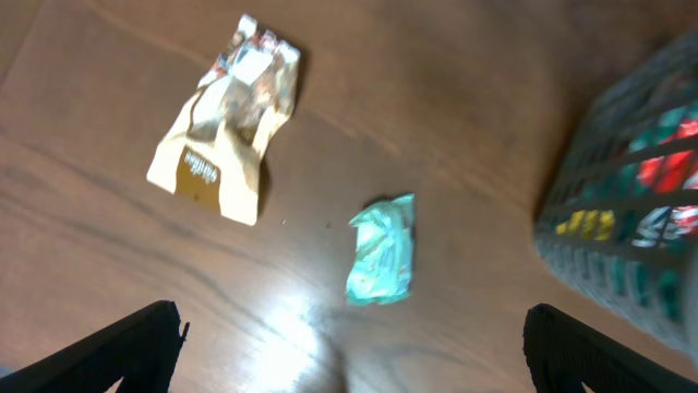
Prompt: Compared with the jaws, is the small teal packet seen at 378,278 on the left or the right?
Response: Right.

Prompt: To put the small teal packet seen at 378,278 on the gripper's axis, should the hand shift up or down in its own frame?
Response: Down.

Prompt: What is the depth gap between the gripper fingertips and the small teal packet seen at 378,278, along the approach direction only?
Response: Approximately 23.1 centimetres.

